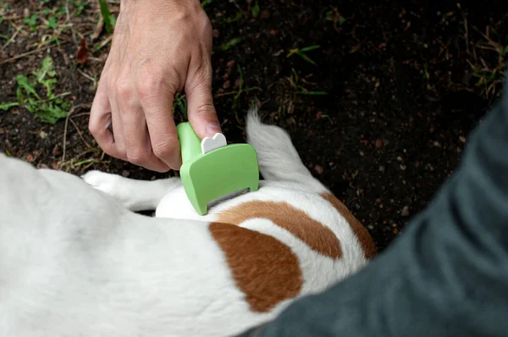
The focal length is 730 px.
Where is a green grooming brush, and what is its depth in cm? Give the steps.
Pixel: (215, 168)
Edge pixels: (180, 146), (256, 190)
Size in the image = sqrt((256 - 180)**2 + (190 - 146)**2) = 88 px
Physical size ~ 7.2 cm
Distance from the camera = focal length * physical size / size in the image = 730 * 7.2 / 88 = 59.7 cm
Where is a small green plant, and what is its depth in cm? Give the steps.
Pixel: (34, 97)
Edge pixels: (33, 72), (52, 123)
Size in the image = sqrt((52 - 33)**2 + (123 - 72)**2) = 54 px
Physical size ~ 5.9 cm
Distance from the camera = focal length * physical size / size in the image = 730 * 5.9 / 54 = 79.8 cm
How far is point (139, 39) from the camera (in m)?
0.624
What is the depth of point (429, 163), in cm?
80.7
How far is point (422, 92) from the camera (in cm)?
82.2
